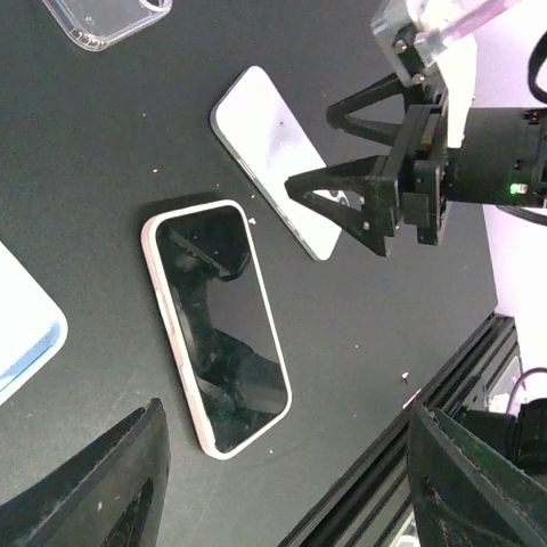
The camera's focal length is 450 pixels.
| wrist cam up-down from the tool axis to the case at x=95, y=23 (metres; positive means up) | 0.091 |
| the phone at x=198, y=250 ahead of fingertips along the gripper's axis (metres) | 0.172 |
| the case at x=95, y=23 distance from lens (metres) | 0.231 |
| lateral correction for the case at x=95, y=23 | left |
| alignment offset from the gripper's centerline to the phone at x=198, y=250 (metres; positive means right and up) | (-0.054, -0.029) |
